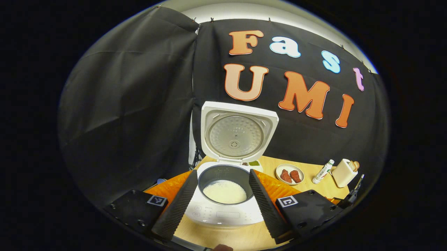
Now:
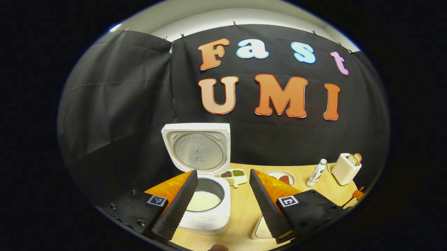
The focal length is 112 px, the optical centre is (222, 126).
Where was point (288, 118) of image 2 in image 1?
[307, 117]
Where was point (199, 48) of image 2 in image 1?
[231, 33]
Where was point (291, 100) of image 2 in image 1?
[313, 101]
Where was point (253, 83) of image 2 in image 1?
[282, 78]
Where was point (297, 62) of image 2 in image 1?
[324, 68]
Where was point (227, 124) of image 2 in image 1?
[275, 113]
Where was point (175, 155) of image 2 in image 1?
[208, 137]
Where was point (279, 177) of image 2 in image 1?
[290, 171]
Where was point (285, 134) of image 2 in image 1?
[301, 131]
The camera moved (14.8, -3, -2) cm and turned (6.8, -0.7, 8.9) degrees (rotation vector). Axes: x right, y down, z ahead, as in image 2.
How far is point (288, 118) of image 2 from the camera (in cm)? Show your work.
Same point in image 1: (307, 117)
Lens distortion: too large to triangulate
Depth ≈ 62.7 cm
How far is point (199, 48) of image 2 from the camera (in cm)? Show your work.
Same point in image 1: (231, 33)
Lens distortion: too large to triangulate
Depth ≈ 75.3 cm
